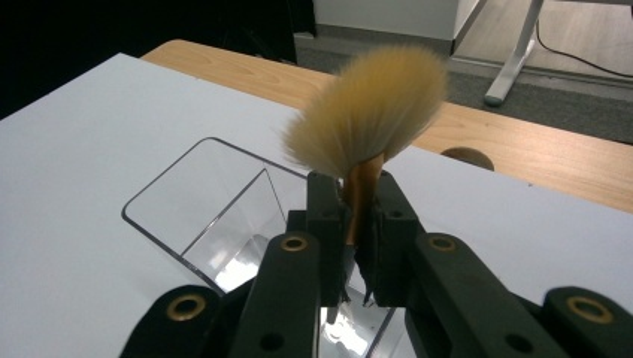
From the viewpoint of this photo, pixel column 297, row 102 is 40.0 centimetres away.
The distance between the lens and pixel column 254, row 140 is 33.0 centimetres.
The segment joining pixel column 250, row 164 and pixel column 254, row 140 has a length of 16.6 centimetres.
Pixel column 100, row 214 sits 29.4 centimetres from the camera.
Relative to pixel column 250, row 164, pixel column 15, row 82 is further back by 60.9 centimetres.
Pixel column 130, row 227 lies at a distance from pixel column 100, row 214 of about 4.2 centimetres.
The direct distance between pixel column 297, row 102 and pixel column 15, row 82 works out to 81.1 centimetres.
